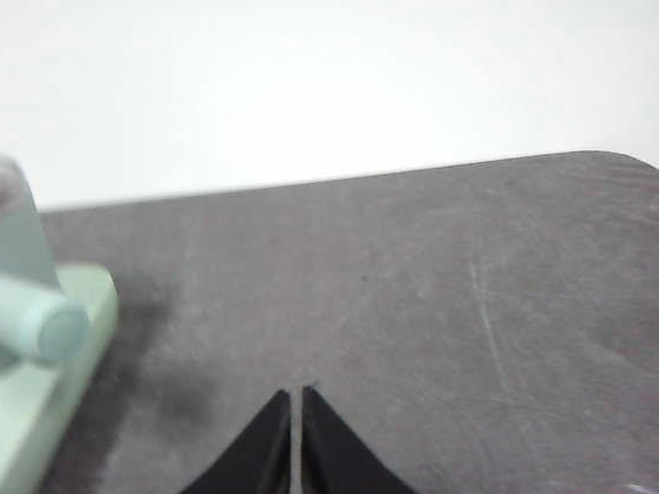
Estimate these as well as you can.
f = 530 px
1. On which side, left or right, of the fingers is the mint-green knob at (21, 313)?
Going by the photo, left.
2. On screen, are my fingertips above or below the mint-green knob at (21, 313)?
The fingertips appear below the mint-green knob at (21, 313) in the frame.
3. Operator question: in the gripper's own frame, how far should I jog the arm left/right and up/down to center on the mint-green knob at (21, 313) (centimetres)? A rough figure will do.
Move the gripper 12 cm left and 2 cm down.
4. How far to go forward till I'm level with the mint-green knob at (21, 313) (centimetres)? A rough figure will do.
10 cm forward.
